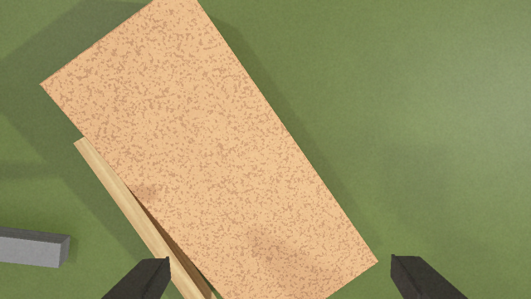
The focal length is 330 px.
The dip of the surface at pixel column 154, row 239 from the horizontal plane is 0°.
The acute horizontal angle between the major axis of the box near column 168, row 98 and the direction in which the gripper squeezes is 56°.
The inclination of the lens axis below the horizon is 78°.
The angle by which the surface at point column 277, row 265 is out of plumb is 90°.
